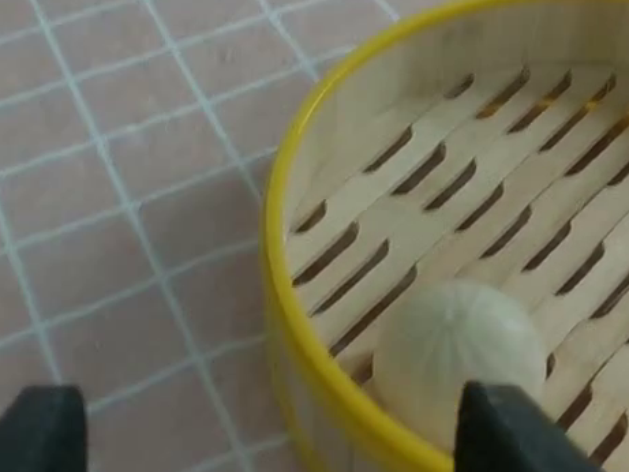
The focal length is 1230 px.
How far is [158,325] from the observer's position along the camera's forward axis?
1.486ft

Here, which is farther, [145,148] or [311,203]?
[145,148]

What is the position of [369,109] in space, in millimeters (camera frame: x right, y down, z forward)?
(21, -48, 472)

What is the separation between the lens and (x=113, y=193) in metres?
0.49

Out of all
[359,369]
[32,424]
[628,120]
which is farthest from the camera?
[628,120]

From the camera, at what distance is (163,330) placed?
0.45 metres

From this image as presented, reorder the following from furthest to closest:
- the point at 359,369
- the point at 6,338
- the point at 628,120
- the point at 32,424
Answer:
the point at 628,120 → the point at 6,338 → the point at 359,369 → the point at 32,424

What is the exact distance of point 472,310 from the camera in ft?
1.26

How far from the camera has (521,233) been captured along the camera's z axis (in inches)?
17.68

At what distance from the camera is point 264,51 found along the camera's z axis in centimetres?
54.7

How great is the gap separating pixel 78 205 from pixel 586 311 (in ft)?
0.65

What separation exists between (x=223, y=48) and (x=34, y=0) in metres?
0.10

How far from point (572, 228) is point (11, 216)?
0.22 m

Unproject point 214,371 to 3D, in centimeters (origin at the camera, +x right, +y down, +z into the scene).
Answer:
(-3.5, 4.8, 44.1)

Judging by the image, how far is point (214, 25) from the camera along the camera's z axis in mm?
558

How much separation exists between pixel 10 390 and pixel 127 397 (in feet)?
0.14

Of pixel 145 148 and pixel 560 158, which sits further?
pixel 145 148

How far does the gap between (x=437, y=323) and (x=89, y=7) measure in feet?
0.88

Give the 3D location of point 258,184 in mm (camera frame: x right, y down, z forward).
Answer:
(-23, -21, 497)

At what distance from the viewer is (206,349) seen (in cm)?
44.6

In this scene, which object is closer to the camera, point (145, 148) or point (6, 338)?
point (6, 338)

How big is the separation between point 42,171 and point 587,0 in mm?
226

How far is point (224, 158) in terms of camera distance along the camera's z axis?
505 millimetres
